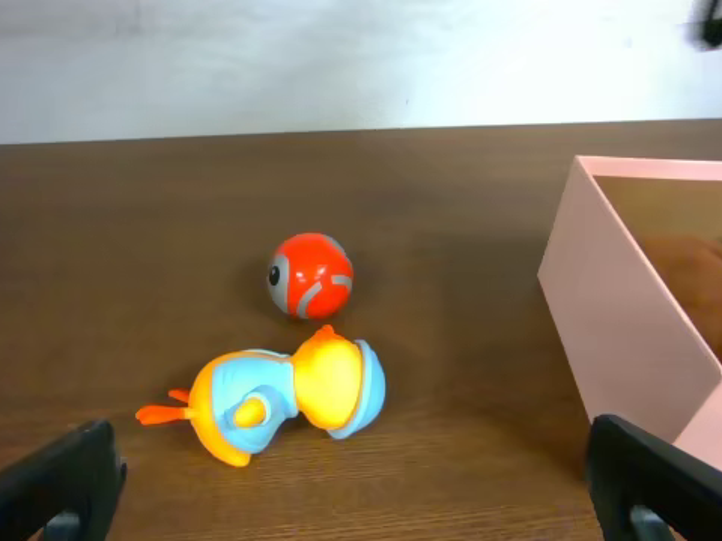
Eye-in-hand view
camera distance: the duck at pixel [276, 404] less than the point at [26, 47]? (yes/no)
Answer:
yes
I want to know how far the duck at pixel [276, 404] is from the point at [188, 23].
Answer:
The distance is about 0.457 metres.
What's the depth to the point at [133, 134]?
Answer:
Estimated at 0.577 metres.
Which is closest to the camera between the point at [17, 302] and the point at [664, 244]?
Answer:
The point at [664, 244] is closest.
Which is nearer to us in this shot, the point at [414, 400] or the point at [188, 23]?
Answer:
the point at [414, 400]
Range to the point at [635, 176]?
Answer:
Depth: 0.321 metres.
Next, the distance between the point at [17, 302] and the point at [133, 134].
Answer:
0.294 metres or so.
